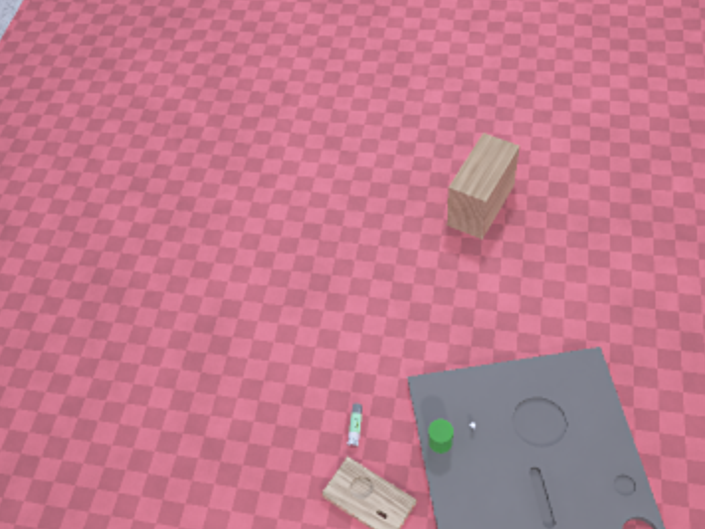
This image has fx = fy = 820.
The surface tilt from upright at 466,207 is 1°.
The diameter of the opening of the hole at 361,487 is 22 millimeters.
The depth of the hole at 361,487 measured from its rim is 6 millimeters.
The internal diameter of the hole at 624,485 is 20 millimeters.
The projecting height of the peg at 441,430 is 27 millimeters.
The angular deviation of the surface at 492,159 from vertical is 90°.
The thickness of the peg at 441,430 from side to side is 24 millimeters.
